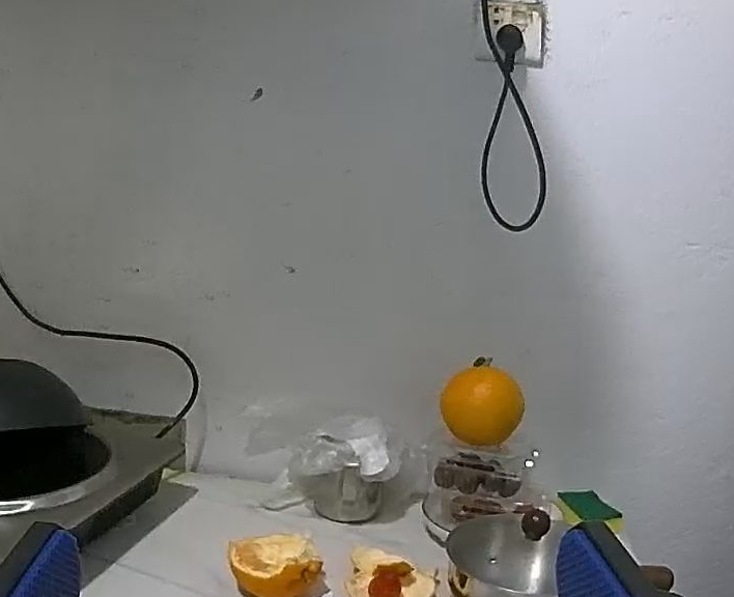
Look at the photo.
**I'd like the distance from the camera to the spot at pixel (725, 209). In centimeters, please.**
78.1 cm

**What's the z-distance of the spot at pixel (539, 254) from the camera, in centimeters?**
81.5 cm

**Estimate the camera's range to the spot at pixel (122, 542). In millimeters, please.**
652 mm

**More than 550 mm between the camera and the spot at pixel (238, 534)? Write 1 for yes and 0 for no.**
1

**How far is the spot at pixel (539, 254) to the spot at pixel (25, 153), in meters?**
0.773 m

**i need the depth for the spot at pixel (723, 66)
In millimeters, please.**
762 mm

